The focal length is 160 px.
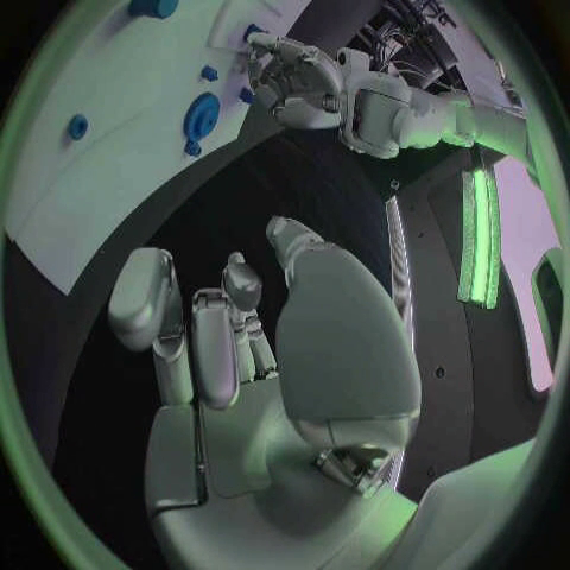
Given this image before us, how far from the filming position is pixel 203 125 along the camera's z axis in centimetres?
16.0

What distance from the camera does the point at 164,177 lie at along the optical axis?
176 millimetres

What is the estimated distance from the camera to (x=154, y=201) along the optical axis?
0.199m

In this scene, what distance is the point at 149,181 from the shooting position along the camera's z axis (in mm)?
150

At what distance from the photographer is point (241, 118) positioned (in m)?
0.256

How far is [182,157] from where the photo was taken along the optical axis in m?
0.185

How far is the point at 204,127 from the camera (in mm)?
164

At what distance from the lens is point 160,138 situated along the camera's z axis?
0.412 feet
